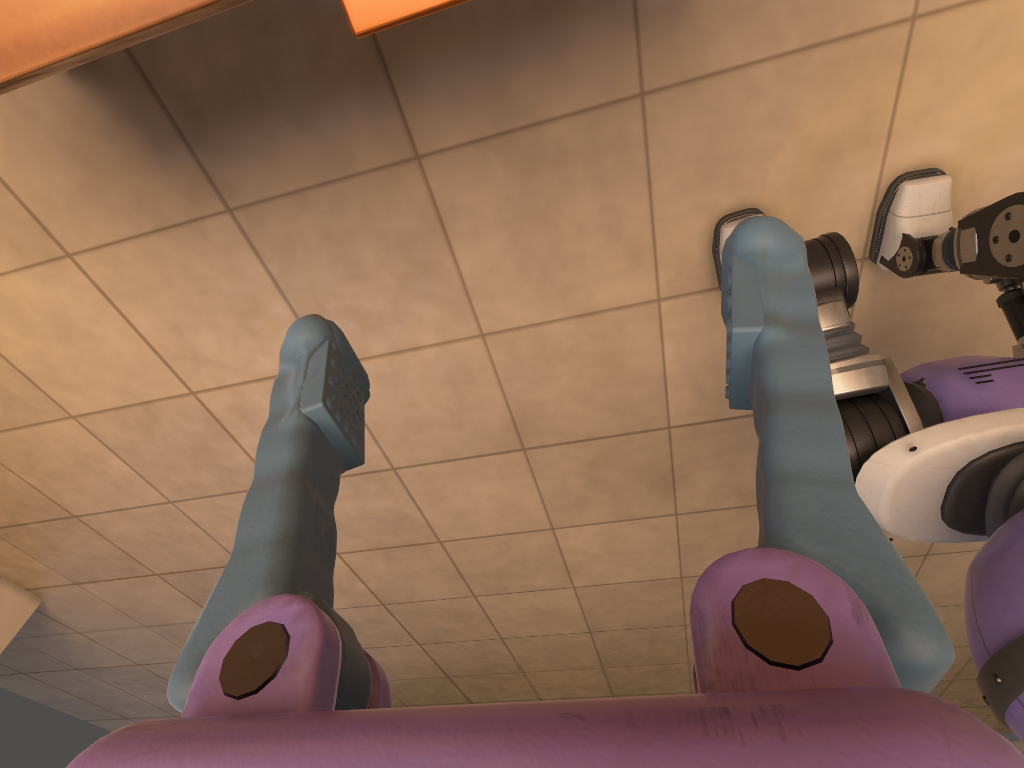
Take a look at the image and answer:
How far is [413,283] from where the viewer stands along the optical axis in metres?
1.181

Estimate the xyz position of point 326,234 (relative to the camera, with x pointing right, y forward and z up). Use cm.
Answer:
(-42.3, 110.9, 34.1)

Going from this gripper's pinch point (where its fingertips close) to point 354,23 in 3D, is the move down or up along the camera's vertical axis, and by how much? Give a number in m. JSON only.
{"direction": "up", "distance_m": 0.113}

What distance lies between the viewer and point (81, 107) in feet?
3.144

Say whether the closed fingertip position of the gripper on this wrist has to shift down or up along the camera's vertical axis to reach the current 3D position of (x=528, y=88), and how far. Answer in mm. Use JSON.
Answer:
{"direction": "up", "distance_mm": 532}

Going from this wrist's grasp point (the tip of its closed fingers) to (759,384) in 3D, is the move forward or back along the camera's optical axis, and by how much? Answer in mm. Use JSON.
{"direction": "back", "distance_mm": 49}

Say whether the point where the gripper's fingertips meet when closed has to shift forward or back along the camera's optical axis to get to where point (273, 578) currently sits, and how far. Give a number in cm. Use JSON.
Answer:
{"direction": "back", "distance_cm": 5.8}

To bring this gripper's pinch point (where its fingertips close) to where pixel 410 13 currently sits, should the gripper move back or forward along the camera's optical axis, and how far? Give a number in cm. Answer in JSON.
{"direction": "forward", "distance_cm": 4.1}

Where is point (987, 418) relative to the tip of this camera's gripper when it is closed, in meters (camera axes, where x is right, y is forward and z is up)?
(0.558, 0.441, -0.060)

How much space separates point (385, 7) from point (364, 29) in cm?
1.1

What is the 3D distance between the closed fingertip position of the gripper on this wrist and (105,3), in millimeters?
277

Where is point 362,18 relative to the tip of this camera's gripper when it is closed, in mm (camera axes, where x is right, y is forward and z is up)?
(-58, 43, 114)

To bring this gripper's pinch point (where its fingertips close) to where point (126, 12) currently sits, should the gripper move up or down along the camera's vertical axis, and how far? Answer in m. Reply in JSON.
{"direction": "up", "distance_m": 0.161}

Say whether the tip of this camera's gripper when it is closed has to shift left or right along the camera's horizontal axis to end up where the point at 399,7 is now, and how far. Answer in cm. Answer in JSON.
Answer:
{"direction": "left", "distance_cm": 4.4}

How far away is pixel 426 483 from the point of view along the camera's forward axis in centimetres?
168.1

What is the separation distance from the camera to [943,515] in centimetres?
63.4

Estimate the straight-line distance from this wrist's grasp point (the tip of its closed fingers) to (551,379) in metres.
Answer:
1.230

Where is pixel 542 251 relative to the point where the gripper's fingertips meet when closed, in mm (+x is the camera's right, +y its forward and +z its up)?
(66, 981, 284)

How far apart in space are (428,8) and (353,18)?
28 mm
